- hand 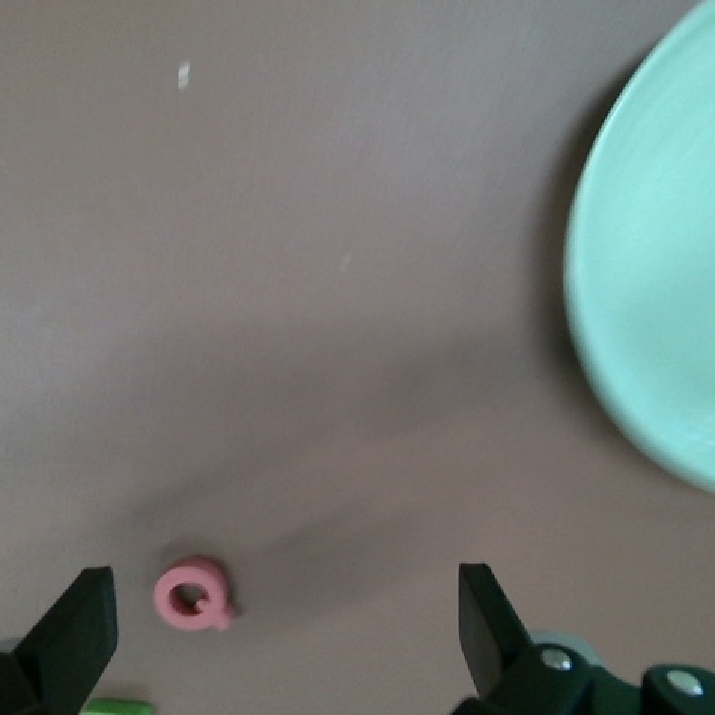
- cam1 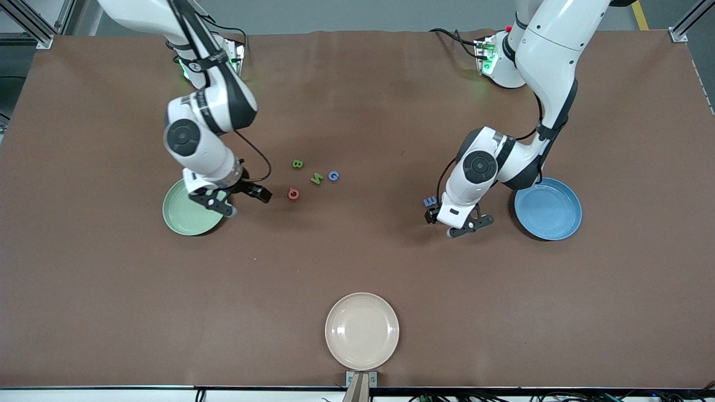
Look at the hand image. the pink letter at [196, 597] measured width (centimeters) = 4
